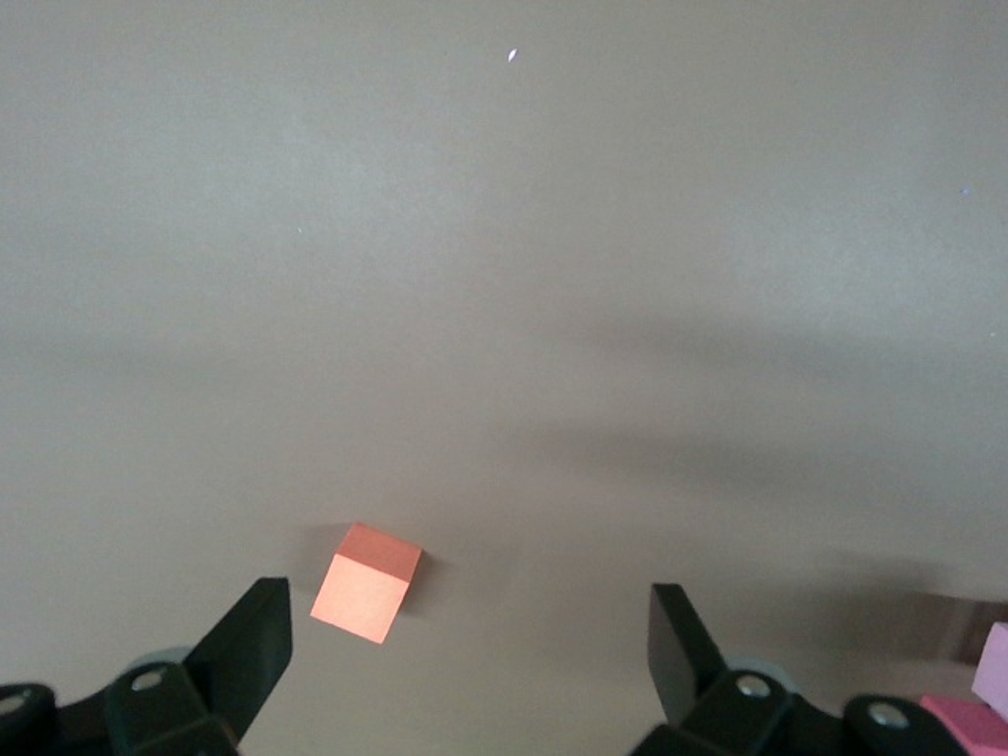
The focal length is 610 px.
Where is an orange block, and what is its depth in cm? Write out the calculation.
Location: (372, 567)
Endpoints: (347, 629), (386, 534)
Size in pixels = √((386 - 347)² + (629 - 534)²) = 103 px
True size ≈ 7.9 cm
Depth = focal length × true size / size in pixels = 610 × 7.9 / 103 = 46.8 cm
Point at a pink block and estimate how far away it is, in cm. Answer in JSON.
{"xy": [978, 728], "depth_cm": 51.9}
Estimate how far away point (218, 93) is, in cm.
45.6
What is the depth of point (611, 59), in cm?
44.7
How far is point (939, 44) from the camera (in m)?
0.441
